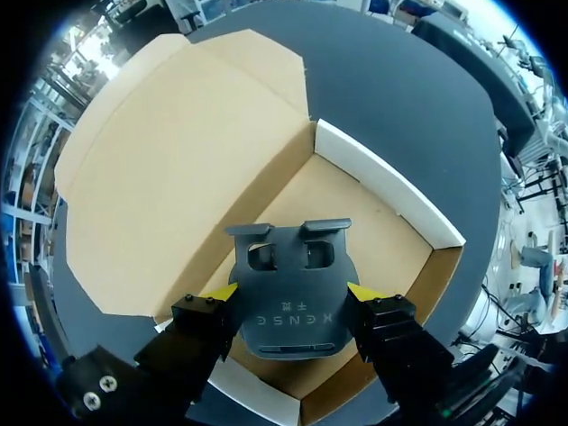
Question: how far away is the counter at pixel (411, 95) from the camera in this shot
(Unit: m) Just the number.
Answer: 0.169

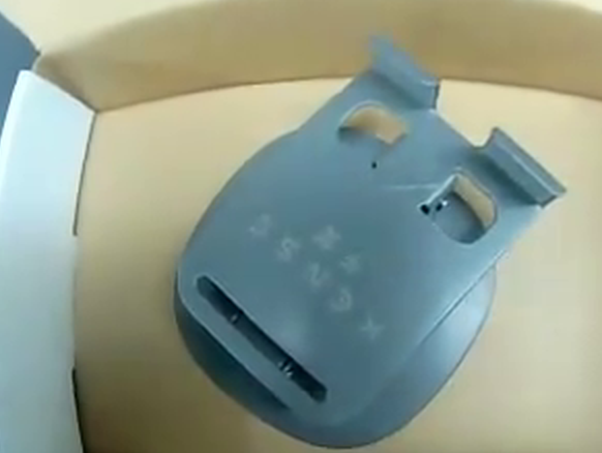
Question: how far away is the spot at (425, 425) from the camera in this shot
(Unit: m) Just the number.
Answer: 0.107

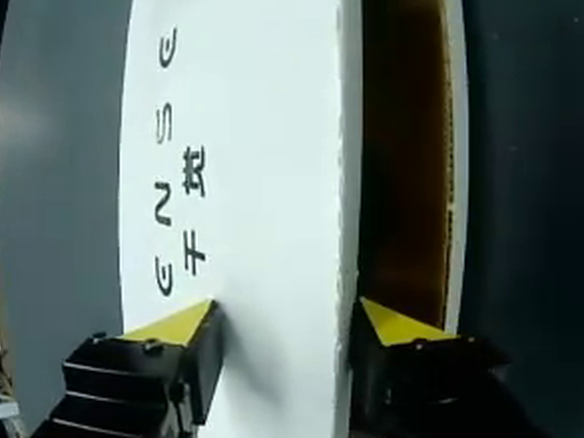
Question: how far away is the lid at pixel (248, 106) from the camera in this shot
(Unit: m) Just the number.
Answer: 0.113

